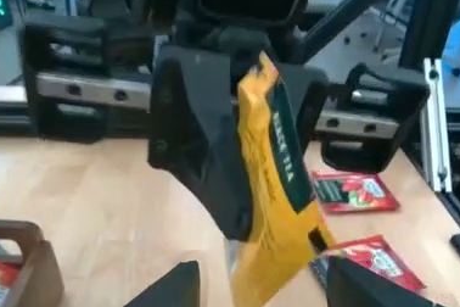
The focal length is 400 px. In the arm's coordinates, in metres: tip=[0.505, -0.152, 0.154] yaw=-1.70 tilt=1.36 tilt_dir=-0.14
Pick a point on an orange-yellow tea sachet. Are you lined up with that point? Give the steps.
Orange-yellow tea sachet: pixel (271, 196)
Spot straight below the gripper: (260, 269)
Gap right in the picture ≈ 0.001 m
Gap up in the picture ≈ 0.003 m
Picture right, in the arm's axes = (cos(yaw), sin(yaw)) = (cos(-1.70), sin(-1.70)) = (-0.129, -0.992)
Picture up, in the arm's axes = (-sin(yaw), cos(yaw)) = (0.992, -0.129)
Move = gap right × picture right + gap up × picture up = 0.001 × (-0.129, -0.992) + 0.003 × (0.992, -0.129) = (0.003, -0.001) m
New position = tip + move = (0.505, -0.152) + (0.003, -0.001) = (0.508, -0.153) m
Length of the move = √(0.003² + (-0.001)²) = 0.003 m
Lined up (within 0.02 m)? 0.003 < 0.02, so yes
